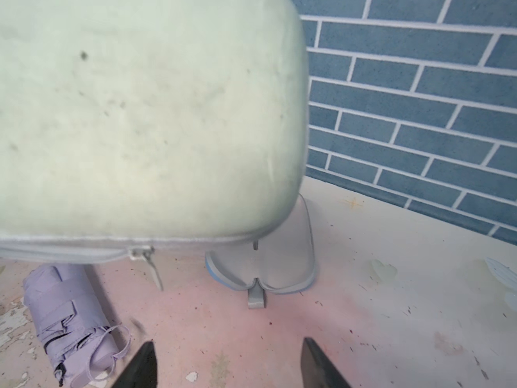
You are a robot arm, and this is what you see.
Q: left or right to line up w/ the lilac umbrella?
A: left
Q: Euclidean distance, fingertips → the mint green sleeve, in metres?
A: 0.092 metres
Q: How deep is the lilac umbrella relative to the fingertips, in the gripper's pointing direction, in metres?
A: 0.147 metres
